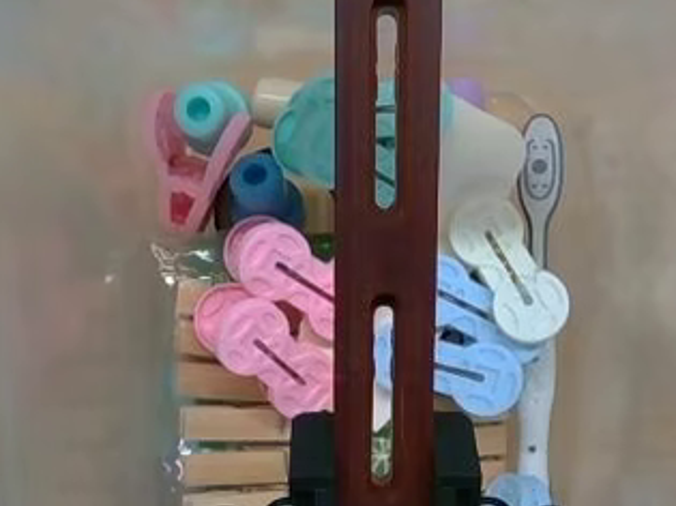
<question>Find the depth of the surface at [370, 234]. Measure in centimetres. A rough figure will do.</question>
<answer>16cm</answer>
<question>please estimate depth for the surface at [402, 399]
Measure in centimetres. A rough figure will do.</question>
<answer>16cm</answer>
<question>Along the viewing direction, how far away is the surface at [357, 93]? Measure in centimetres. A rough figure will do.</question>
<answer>16cm</answer>
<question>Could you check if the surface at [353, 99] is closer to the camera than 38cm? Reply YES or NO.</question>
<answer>YES</answer>
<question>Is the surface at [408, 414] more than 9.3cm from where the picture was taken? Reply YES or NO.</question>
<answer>YES</answer>
